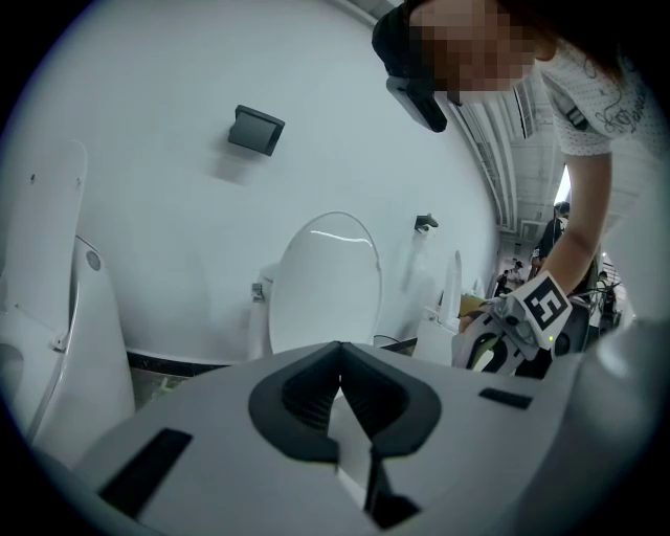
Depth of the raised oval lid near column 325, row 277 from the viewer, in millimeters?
Maybe 411 millimeters.
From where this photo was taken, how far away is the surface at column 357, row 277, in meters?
I'd estimate 0.472 meters.
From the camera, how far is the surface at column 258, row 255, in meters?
It's about 0.567 meters away.
